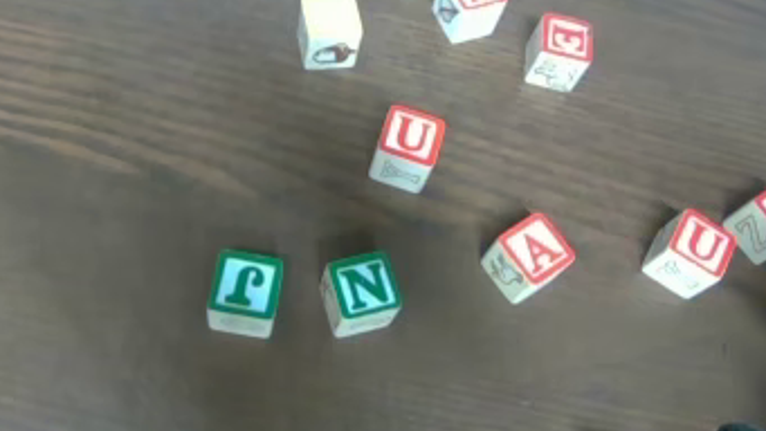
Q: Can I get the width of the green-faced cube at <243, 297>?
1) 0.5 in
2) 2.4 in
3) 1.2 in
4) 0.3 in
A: 3
